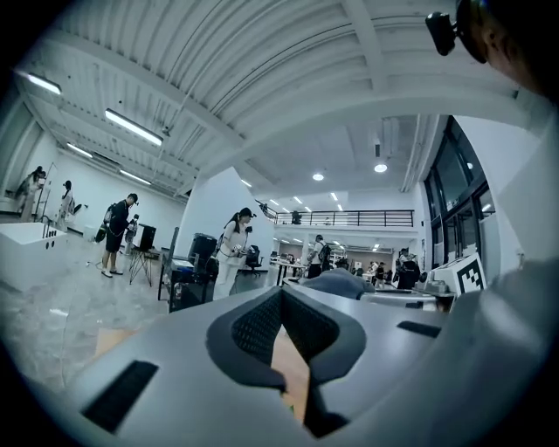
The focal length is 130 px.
Which one's further back, the surface at 215,266 or the surface at 175,281?
the surface at 215,266

Which one's further back, the surface at 200,215 or the surface at 198,138?
the surface at 200,215

Which one's further back, the surface at 220,161 or the surface at 186,168?
the surface at 186,168

What's the depth to the surface at 275,127?
about 1.44 m

Estimate the distance that separates the surface at 198,138 and the surface at 200,215.
about 1.80 m

How far are the surface at 220,161 and the surface at 275,127 from each other?
about 1.29 m

